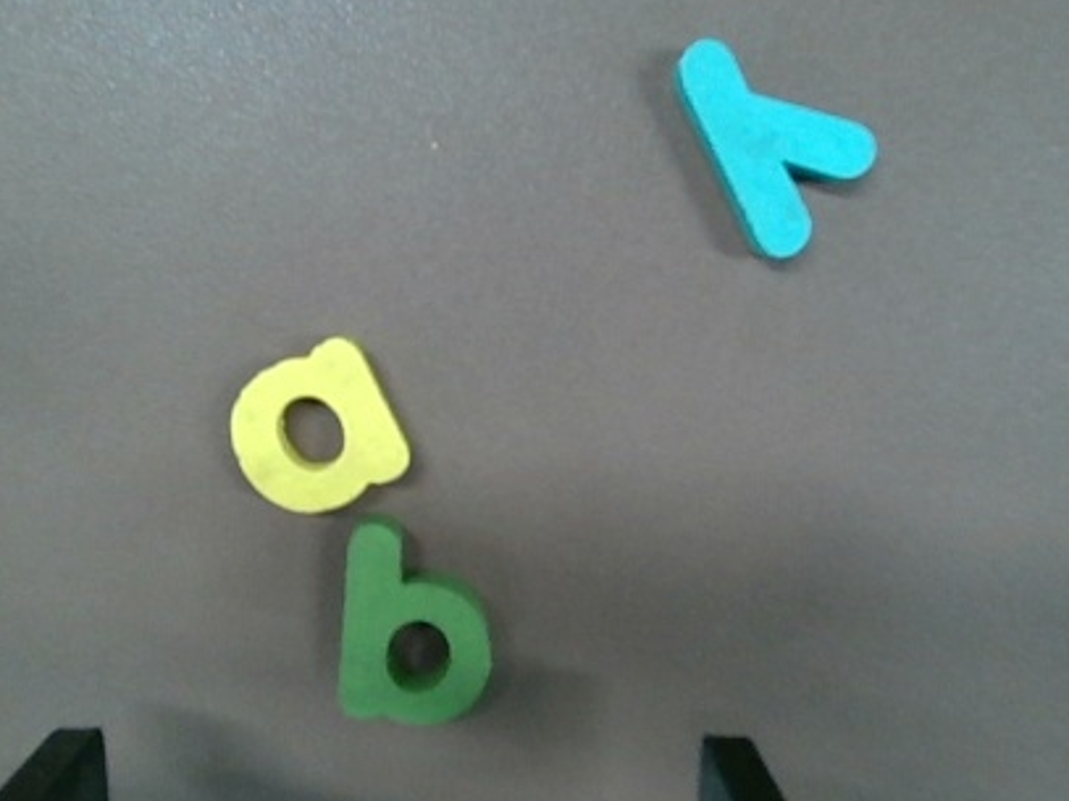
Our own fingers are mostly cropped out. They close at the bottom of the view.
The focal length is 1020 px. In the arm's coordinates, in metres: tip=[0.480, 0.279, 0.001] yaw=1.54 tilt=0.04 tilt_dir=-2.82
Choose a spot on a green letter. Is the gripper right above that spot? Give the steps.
Green letter: at (411, 639)
Spot straight below the gripper: (416, 740)
Offset right in the image ≈ -0.001 m
Offset up in the image ≈ 0.018 m
Image right, in the arm's axes = (cos(yaw), sin(yaw)) = (cos(1.54), sin(1.54)) = (0.031, 1.000)
Image up, in the arm's axes = (-sin(yaw), cos(yaw)) = (-1.000, 0.031)
Move = offset right · image right + offset up · image up = -0.001 · (0.031, 1.000) + 0.018 · (-1.000, 0.031) = (-0.018, 0.000) m
Goal = tip + move = (0.480, 0.279) + (-0.018, 0.000) = (0.462, 0.279) m
Length of the move = √((-0.018)² + 0.000²) = 0.018 m
Lined up (within 0.02 m)? 0.018 < 0.02, so yes
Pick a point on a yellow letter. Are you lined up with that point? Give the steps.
Yellow letter: at (316, 426)
Spot straight below the gripper: (416, 740)
Offset right in the image ≈ -0.016 m
Offset up in the image ≈ 0.054 m
Image right, in the arm's axes = (cos(yaw), sin(yaw)) = (cos(1.54), sin(1.54)) = (0.031, 1.000)
Image up, in the arm's axes = (-sin(yaw), cos(yaw)) = (-1.000, 0.031)
Move = offset right · image right + offset up · image up = -0.016 · (0.031, 1.000) + 0.054 · (-1.000, 0.031) = (-0.054, -0.014) m
Goal = tip + move = (0.480, 0.279) + (-0.054, -0.014) = (0.426, 0.265) m
Length of the move = √((-0.054)² + (-0.014)²) = 0.056 m
Lined up (within 0.02 m)? 0.056 ≥ 0.02, so no
